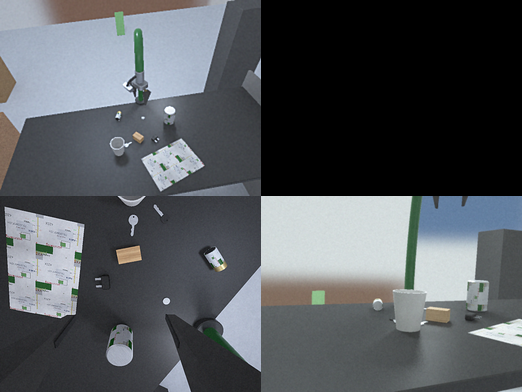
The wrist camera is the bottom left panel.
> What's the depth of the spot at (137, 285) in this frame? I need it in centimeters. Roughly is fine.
46
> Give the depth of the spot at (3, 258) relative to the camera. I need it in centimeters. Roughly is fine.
43
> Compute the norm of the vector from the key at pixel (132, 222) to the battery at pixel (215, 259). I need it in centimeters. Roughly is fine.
24
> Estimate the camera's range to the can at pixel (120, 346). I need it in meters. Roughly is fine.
0.40
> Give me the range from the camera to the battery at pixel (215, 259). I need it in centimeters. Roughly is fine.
40
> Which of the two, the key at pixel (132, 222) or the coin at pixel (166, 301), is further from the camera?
coin
